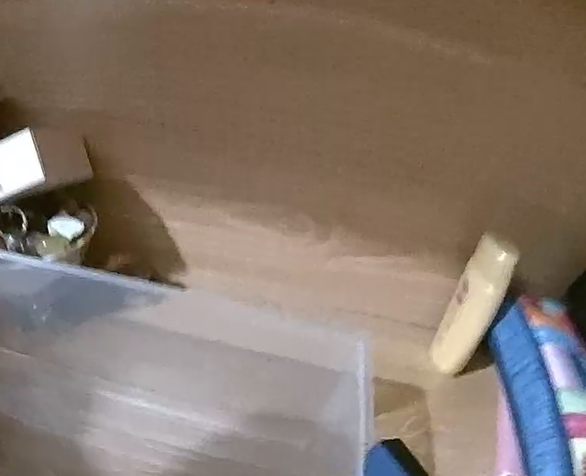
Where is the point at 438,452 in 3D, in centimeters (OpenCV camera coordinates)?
(9.7, 12.6, 27.1)

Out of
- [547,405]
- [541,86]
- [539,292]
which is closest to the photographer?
[547,405]

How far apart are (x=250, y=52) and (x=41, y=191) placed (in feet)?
0.54

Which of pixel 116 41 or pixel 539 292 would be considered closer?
pixel 116 41

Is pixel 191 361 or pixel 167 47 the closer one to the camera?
pixel 191 361

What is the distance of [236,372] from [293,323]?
4.6cm

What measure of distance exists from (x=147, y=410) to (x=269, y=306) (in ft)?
0.48

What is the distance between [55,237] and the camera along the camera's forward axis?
0.28 meters

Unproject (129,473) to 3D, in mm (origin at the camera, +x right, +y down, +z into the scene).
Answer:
(-79, 117, 210)

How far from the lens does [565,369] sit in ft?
0.85

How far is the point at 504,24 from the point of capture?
273 millimetres

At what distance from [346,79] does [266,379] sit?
0.19 meters

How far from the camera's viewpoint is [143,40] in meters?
0.29

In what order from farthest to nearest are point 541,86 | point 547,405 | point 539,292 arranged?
point 539,292 → point 541,86 → point 547,405

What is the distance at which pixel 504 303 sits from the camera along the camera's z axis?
0.32 metres

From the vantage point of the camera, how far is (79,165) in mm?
306

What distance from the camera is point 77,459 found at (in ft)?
0.68

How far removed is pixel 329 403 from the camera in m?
0.25

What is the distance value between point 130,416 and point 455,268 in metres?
0.25

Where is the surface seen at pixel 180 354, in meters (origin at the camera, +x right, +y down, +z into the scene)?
(-0.059, 0.061, 0.244)

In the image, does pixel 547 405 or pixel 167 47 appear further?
pixel 167 47

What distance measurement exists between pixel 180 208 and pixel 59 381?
0.499 feet

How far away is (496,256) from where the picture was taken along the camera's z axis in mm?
291
